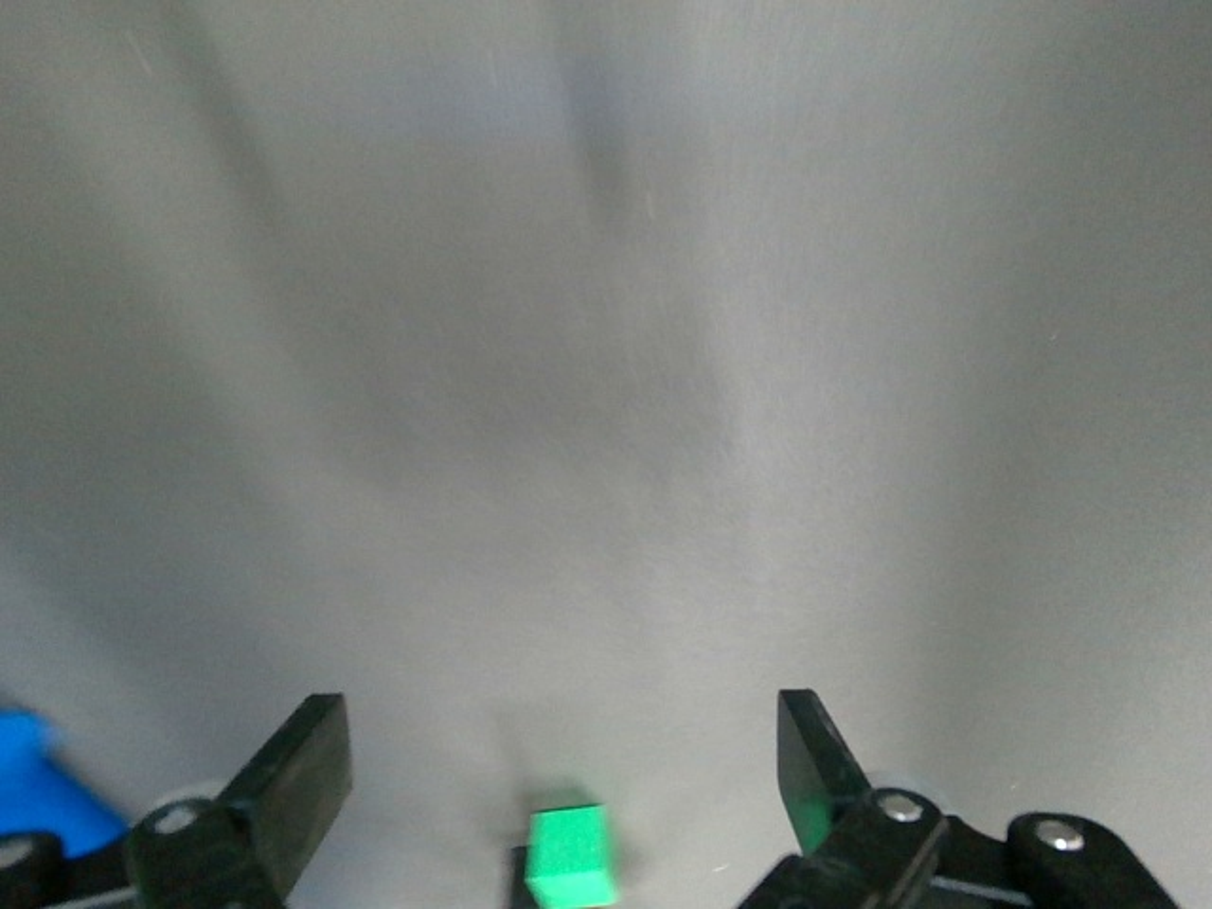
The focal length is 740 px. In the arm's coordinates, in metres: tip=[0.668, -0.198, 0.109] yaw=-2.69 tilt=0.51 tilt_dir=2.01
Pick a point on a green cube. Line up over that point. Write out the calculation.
Green cube: pixel (569, 853)
Going straight down, the gripper lands at: (581, 452)
Gap right in the picture ≈ -0.016 m
Gap up in the picture ≈ -0.228 m
Picture right, in the arm's axes = (cos(yaw), sin(yaw)) = (cos(-2.69), sin(-2.69)) = (-0.900, -0.436)
Picture up, in the arm's axes = (-sin(yaw), cos(yaw)) = (0.436, -0.900)
Move = gap right × picture right + gap up × picture up = -0.016 × (-0.900, -0.436) + (-0.228) × (0.436, -0.900) = (-0.085, 0.212) m
Goal = tip + move = (0.668, -0.198) + (-0.085, 0.212) = (0.583, 0.014) m
Length of the move = √((-0.085)² + 0.212²) = 0.228 m
Lined up to begin with (within 0.02 m)? 0.228 ≥ 0.02, so no
